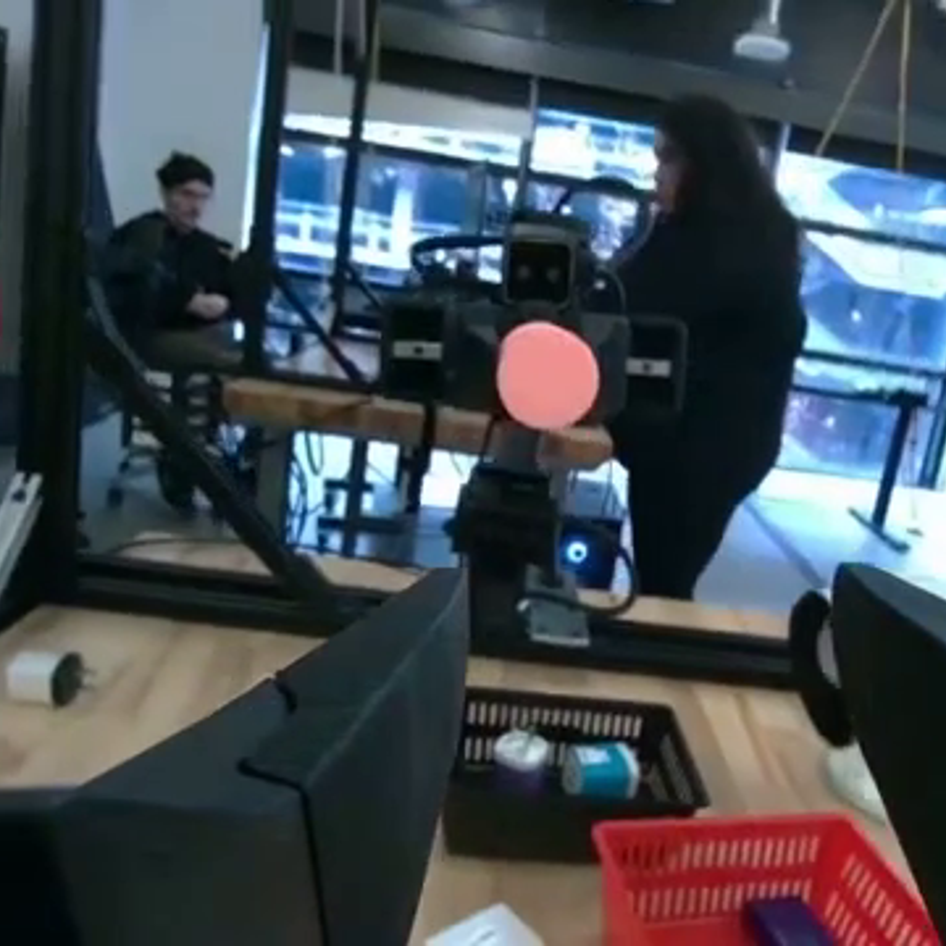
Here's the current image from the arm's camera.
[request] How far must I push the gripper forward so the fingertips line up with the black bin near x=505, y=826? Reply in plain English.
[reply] In the pointing direction, the distance still to close between the jaws and the black bin near x=505, y=826 is 27 centimeters.
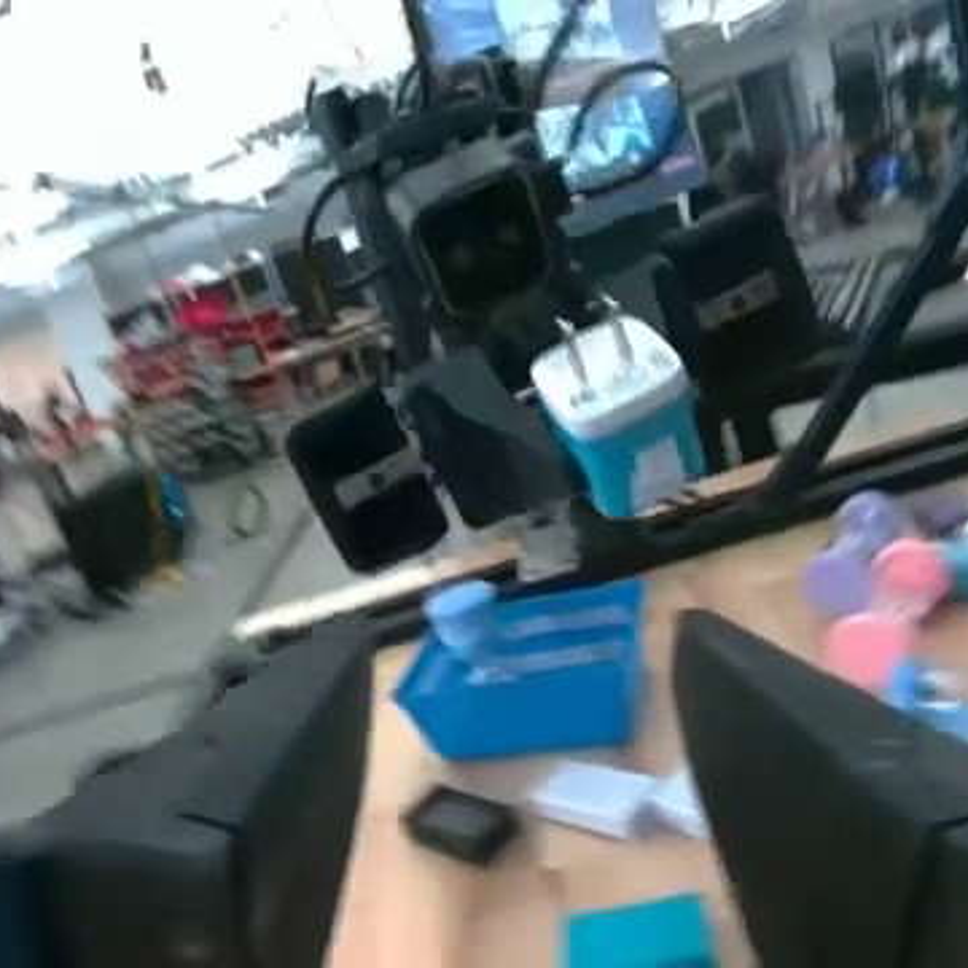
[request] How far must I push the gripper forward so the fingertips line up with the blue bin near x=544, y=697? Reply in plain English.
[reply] In the pointing direction, the distance still to close between the jaws and the blue bin near x=544, y=697 is 35 centimeters.
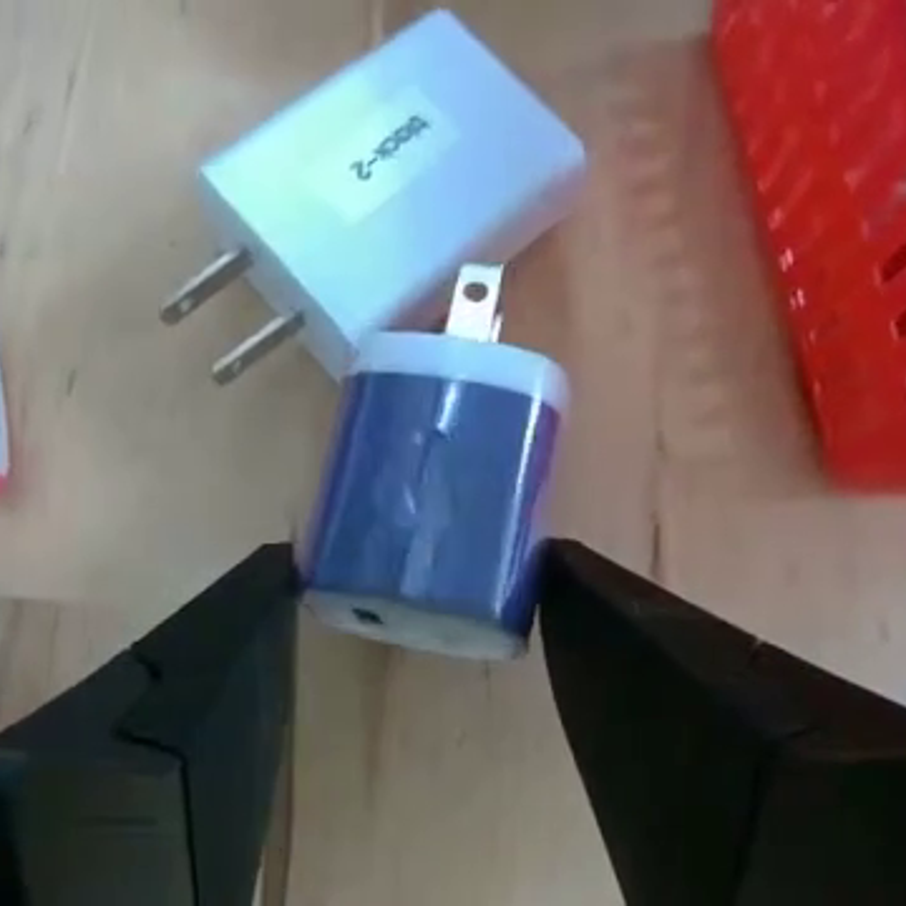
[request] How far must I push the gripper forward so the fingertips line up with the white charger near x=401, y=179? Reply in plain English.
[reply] In the pointing direction, the distance still to close between the jaws and the white charger near x=401, y=179 is 3 centimeters.
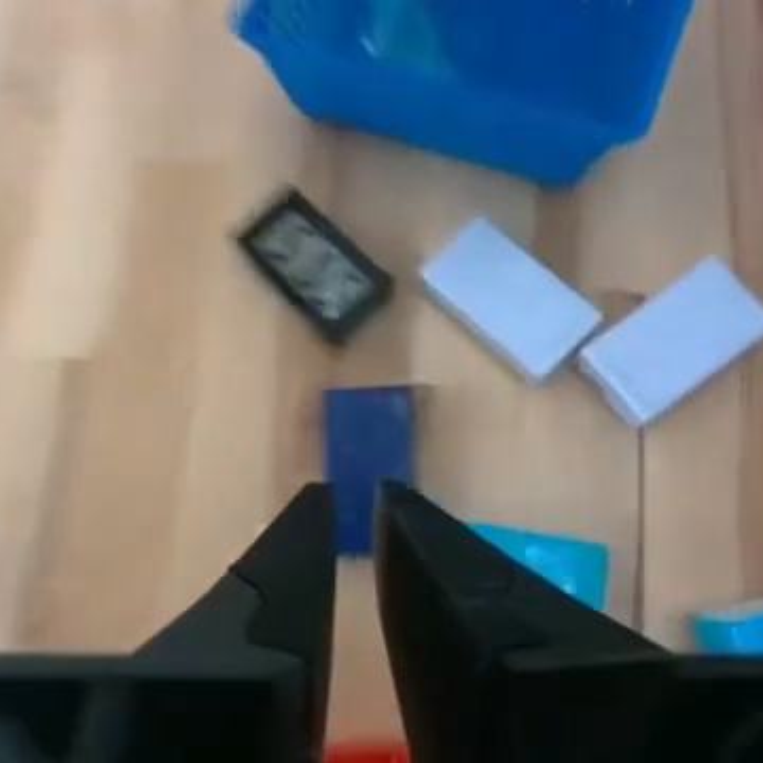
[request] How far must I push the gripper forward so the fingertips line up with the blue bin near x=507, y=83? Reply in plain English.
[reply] In the pointing direction, the distance still to close between the jaws and the blue bin near x=507, y=83 is 17 centimeters.
